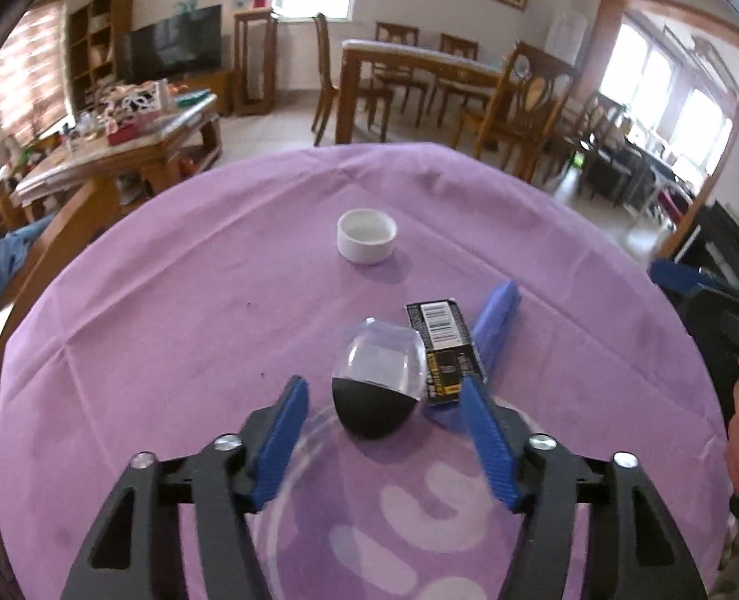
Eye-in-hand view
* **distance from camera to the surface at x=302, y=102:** 266 cm
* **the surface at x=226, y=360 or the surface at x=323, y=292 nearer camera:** the surface at x=226, y=360
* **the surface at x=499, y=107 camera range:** 132 cm
